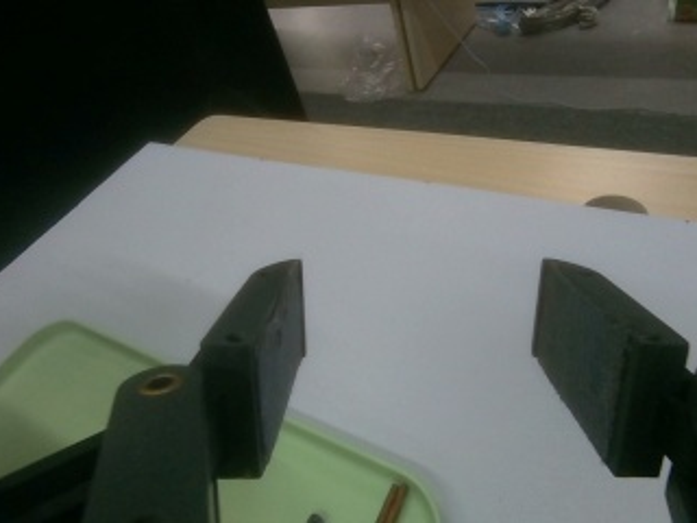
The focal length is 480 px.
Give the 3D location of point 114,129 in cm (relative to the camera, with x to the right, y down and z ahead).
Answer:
(-38.8, -21.9, 80.9)

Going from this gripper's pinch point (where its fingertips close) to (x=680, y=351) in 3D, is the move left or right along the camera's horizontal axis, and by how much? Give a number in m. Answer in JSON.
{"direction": "right", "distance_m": 0.031}

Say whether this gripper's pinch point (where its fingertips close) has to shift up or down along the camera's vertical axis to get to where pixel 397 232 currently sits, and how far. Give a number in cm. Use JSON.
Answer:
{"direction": "up", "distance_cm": 3.0}

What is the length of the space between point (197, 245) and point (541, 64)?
1230 millimetres

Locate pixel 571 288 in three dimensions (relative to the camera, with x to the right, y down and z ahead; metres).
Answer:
(0.041, 0.005, 0.084)

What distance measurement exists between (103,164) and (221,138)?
0.289 m

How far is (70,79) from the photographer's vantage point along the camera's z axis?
0.734 m

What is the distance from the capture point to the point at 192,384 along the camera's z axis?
0.223 ft

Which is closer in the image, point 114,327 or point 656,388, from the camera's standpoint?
point 656,388

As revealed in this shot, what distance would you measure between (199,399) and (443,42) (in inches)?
66.65

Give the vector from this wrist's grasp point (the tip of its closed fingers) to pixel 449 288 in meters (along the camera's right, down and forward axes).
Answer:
(0.055, 0.012, 0.213)

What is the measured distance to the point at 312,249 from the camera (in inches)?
15.65

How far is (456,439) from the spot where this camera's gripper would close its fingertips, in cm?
17.7

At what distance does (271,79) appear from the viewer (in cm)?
134.1

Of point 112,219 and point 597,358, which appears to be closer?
point 597,358

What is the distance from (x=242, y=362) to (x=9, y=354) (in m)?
0.458

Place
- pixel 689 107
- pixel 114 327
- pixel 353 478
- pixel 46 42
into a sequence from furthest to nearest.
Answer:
pixel 689 107, pixel 46 42, pixel 114 327, pixel 353 478

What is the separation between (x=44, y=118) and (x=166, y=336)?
49.8cm

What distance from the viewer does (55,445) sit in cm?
34.1

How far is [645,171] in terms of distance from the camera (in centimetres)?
35.6

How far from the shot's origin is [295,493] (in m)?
0.263

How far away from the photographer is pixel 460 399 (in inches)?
10.66

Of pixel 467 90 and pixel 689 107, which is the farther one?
pixel 467 90

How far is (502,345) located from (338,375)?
0.345 feet

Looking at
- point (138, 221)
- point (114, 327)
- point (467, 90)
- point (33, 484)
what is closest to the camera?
point (33, 484)

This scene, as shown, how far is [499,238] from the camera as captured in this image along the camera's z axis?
339 mm

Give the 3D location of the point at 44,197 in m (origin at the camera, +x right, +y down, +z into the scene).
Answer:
(-0.425, -0.090, 0.689)
